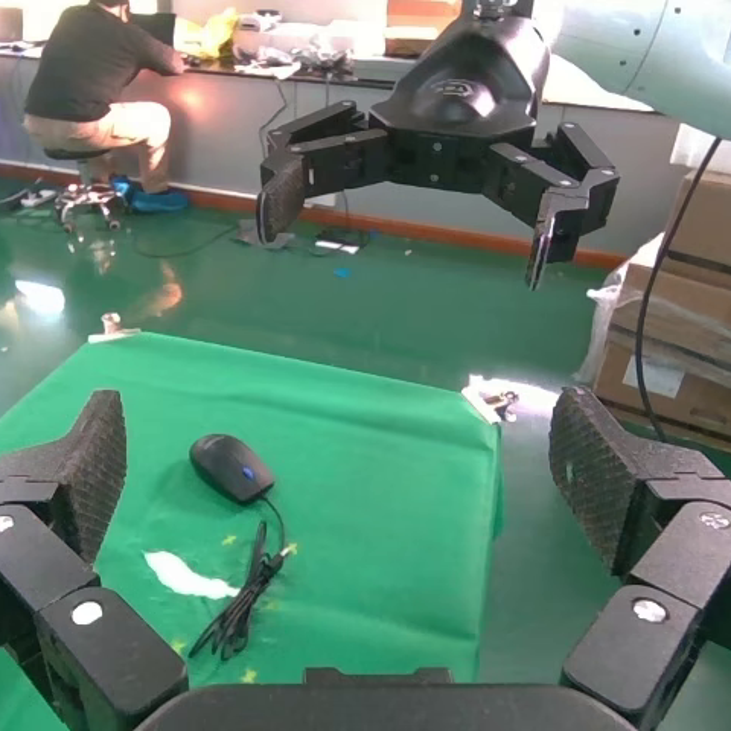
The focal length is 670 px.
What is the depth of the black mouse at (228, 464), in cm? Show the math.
Actual span ≈ 9.8 cm
Endpoints: (202, 438), (262, 499)
Span in the image = √((262 - 202)² + (499 - 438)²) = 86 px
Distance = focal length × actual span / span in the image = 670 × 9.8 / 86 = 76.3 cm
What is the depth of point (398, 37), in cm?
289.4
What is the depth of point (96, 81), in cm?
279.4
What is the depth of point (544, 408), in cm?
208.5
